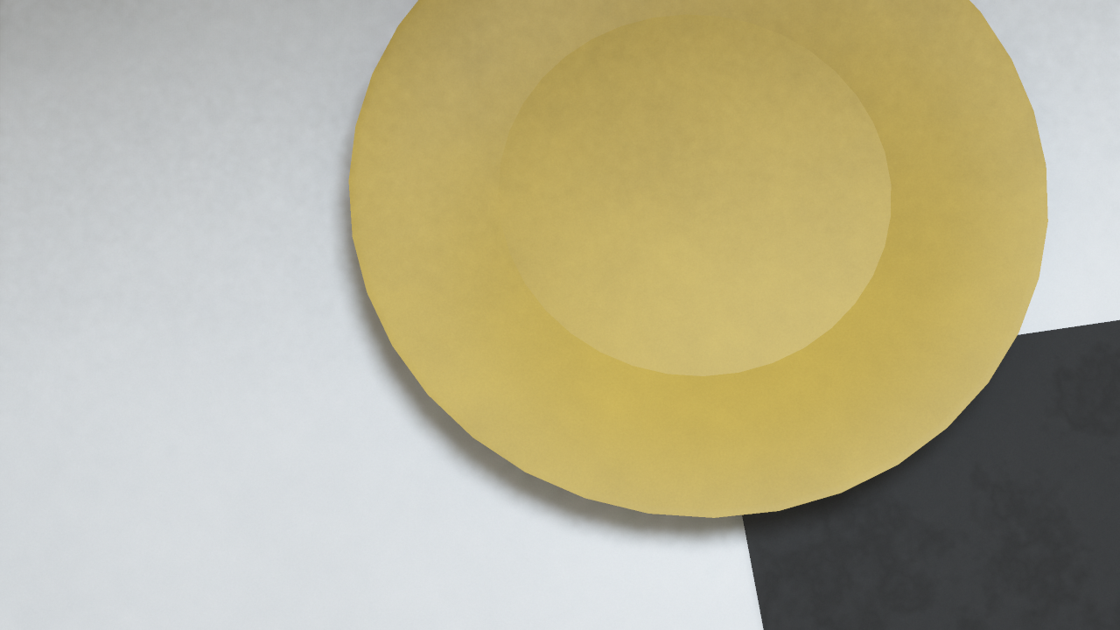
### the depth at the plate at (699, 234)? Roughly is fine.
56cm

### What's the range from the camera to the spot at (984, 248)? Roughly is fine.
55cm

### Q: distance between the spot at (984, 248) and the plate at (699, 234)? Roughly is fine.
10cm

